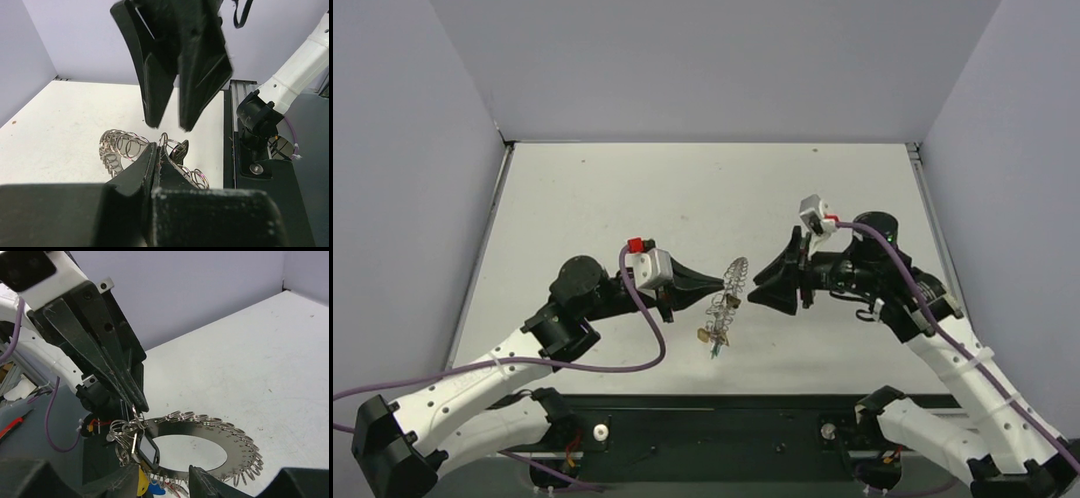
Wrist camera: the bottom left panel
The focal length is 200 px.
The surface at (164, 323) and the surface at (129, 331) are 59 centimetres apart.
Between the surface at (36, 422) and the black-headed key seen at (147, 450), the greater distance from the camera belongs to the surface at (36, 422).
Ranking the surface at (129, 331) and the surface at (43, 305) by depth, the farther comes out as the surface at (129, 331).
